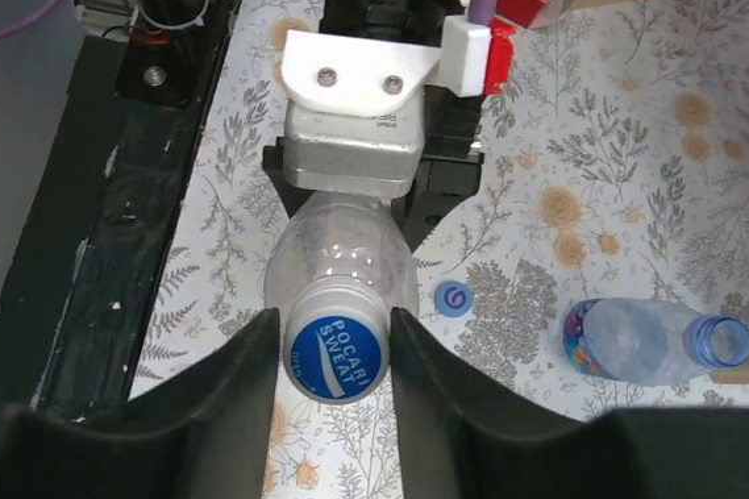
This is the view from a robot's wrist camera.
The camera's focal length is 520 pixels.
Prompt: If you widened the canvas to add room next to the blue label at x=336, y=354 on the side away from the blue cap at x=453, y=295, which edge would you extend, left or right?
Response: Left.

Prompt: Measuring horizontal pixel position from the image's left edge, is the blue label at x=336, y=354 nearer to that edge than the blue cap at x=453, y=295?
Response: Yes.

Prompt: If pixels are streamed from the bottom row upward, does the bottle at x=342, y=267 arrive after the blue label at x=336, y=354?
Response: Yes.

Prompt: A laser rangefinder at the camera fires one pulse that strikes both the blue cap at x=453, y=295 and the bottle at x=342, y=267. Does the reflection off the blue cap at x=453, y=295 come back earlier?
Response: No.

